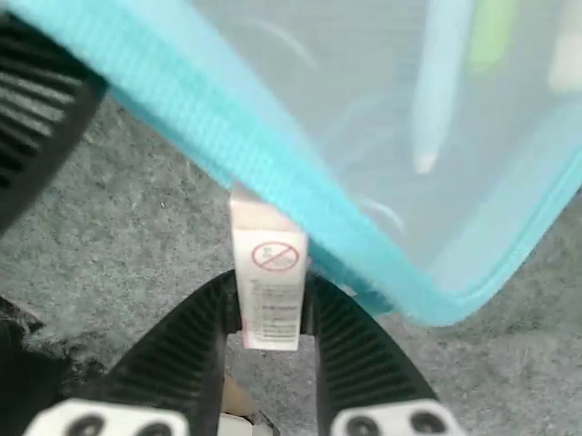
What's the camera's distance to the small white tag @ [270, 304]?
a. 11.7 cm b. 23.4 cm
=> a
I want to know how far pixel [167, 337] is from the small white tag @ [270, 304].
a. 0.4 cm b. 3.1 cm c. 0.8 cm d. 1.5 cm
=> b
how about pixel [472, 136], is it farther than 9.2 cm from the camera
a. Yes b. No
=> a
